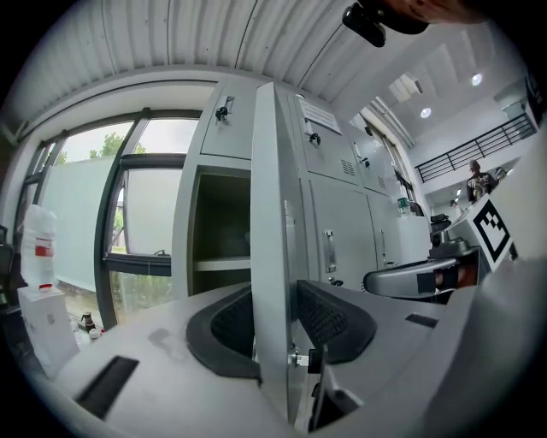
[request] Compare point 180,116 with point 287,111: which one is closer to the camera?
[reply] point 287,111
[request] Estimate, in the real 3D scene, the distance from point 287,111 to point 202,269. Give it in cm. Roughly is fine.
[reply] 56 cm
[request] What's the camera's distance to point 202,269, in cm? Roughly is fine.
[reply] 22 cm
[request] What's the depth to point 186,326, in cm? Roughly is fine.
[reply] 4 cm
[request] Who's farther from the camera here, point 306,263 or point 315,135?
[reply] point 315,135
